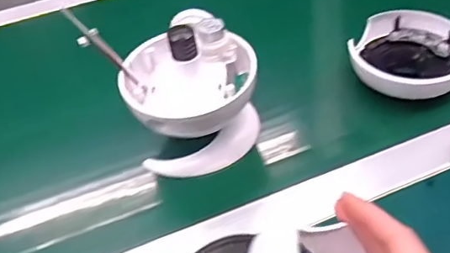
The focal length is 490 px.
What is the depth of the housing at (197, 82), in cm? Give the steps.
Endpoints: (191, 8), (191, 177)
True size ≈ 15.4 cm
Size in the image = 177 − 8 = 169 px
Distance = focal length × true size / size in the image = 490 × 15.4 / 169 = 44.7 cm
